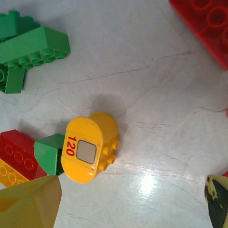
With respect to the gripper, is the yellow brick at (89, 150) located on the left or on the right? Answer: Left.
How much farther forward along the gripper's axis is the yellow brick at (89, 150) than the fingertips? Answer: Approximately 6.3 centimetres.
